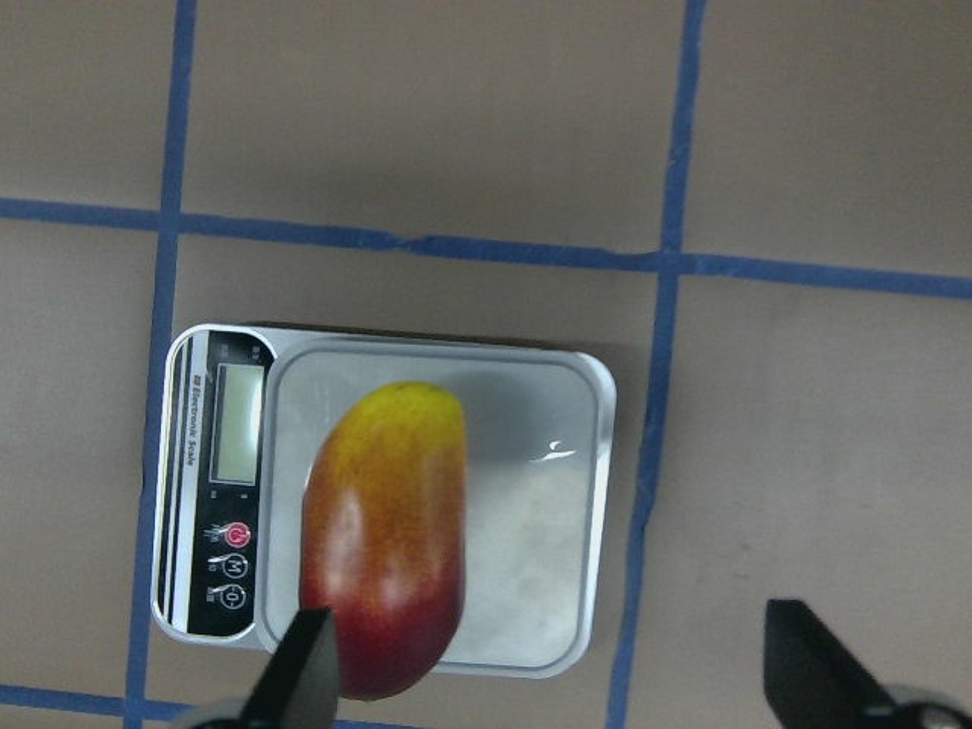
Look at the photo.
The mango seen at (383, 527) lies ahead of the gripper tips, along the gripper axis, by 88 millimeters.
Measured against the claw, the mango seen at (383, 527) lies left.
